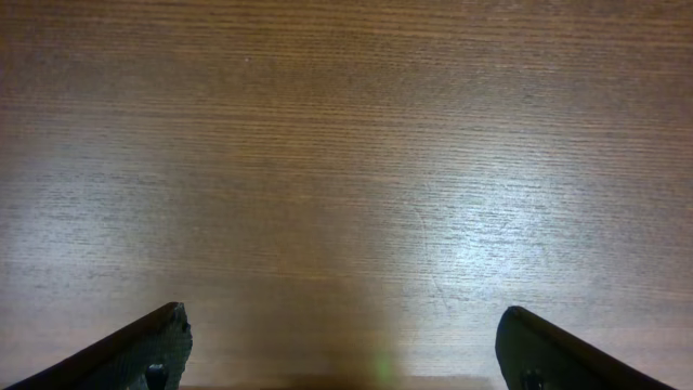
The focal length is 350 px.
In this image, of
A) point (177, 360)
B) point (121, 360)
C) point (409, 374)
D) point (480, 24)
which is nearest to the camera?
point (121, 360)

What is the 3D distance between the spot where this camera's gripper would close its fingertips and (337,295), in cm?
15.4

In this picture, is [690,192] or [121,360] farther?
[690,192]

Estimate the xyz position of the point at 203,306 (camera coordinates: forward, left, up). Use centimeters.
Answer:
(25.0, 10.0, -8.0)

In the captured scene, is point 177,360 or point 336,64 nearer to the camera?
point 177,360

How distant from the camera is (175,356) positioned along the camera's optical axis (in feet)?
0.288

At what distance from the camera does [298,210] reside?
0.214m

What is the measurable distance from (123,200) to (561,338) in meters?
0.228

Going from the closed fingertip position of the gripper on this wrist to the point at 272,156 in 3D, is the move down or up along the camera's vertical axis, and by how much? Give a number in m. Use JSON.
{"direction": "up", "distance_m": 0.056}

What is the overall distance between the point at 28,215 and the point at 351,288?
210 mm

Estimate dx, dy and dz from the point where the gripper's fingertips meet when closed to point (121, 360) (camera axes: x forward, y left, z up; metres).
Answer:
(-0.028, 0.042, 0.003)

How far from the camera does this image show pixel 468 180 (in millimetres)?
205

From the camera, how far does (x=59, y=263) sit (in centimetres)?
23.4

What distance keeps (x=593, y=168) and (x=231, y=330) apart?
0.264 meters

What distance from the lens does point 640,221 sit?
0.711 feet

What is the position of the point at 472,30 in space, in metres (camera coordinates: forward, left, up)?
(0.169, -0.062, 0.079)

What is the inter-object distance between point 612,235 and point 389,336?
0.164 meters

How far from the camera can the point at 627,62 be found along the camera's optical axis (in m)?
0.175

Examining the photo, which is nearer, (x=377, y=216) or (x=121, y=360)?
(x=121, y=360)

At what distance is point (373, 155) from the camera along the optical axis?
0.198 m

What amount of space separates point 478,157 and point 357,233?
0.084 metres

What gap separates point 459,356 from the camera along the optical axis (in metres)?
0.274

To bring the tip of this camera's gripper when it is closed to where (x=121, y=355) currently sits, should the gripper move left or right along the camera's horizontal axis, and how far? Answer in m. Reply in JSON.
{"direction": "left", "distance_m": 0.042}

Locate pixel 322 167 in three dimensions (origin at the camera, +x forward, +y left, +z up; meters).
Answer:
(0.201, 0.012, 0.015)

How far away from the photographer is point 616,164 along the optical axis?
200mm

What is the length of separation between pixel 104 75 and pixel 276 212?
0.115 metres

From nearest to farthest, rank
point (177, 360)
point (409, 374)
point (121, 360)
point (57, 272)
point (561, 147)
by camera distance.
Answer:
point (121, 360) < point (177, 360) < point (561, 147) < point (57, 272) < point (409, 374)
